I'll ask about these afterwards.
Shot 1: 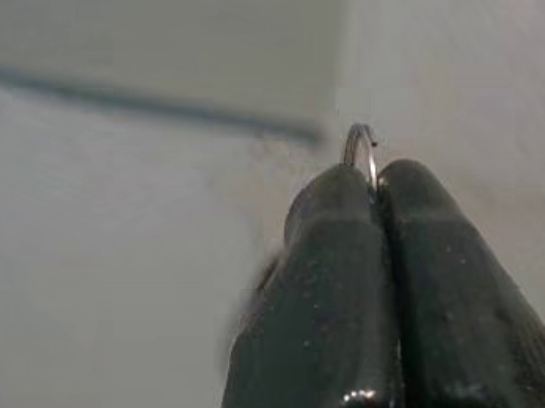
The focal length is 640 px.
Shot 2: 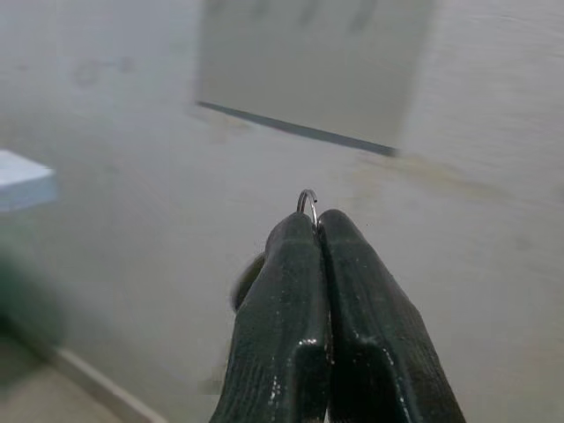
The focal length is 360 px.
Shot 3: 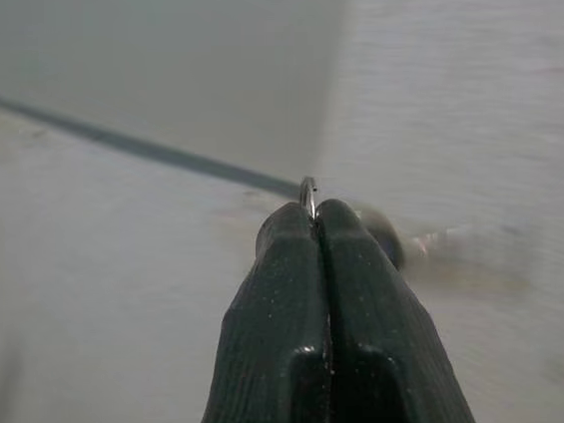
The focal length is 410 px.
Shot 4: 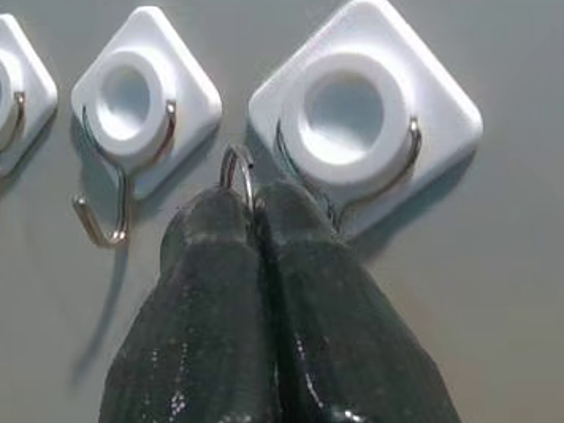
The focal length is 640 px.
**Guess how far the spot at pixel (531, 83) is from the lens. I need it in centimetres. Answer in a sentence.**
The spot at pixel (531, 83) appears at a camera distance of 11.6 cm.

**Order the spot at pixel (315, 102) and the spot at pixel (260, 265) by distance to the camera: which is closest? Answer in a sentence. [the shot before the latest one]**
Depth-wise, of the spot at pixel (315, 102) and the spot at pixel (260, 265), the nearer is the spot at pixel (260, 265).

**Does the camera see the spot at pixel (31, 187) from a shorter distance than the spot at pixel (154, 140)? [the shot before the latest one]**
no

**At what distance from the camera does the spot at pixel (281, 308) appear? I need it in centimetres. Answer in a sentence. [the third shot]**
Along the camera's viewing axis, the spot at pixel (281, 308) is 6.1 cm out.

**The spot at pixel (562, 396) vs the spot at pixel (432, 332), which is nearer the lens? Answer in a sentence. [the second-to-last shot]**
Measured from the camera, the closer of the spot at pixel (562, 396) and the spot at pixel (432, 332) is the spot at pixel (432, 332).

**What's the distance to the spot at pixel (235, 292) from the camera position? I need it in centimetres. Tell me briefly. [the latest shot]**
The spot at pixel (235, 292) sits 7.0 cm from the camera.

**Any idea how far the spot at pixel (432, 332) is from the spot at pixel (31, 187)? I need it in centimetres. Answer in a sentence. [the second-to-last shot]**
distance from the spot at pixel (432, 332) to the spot at pixel (31, 187) is roughly 30.4 cm

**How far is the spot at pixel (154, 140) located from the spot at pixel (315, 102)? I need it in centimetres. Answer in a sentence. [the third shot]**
Going straight from the spot at pixel (154, 140) to the spot at pixel (315, 102) covers 9.8 cm.

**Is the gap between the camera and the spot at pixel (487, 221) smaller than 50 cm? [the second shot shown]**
yes

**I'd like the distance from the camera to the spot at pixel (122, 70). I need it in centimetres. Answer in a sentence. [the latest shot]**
The spot at pixel (122, 70) is at a depth of 15.9 cm.

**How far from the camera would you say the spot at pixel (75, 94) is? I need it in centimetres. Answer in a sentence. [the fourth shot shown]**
Looking through the camera, the spot at pixel (75, 94) is about 17.1 cm away.

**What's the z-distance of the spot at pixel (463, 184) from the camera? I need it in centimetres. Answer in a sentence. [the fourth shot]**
Along the camera's viewing axis, the spot at pixel (463, 184) is 12.3 cm out.

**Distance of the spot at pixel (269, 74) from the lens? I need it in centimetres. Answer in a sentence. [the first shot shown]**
The camera is separated from the spot at pixel (269, 74) by 35.0 cm.

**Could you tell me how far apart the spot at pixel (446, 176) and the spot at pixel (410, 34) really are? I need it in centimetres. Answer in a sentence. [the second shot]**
The distance of the spot at pixel (446, 176) from the spot at pixel (410, 34) is about 14.8 cm.

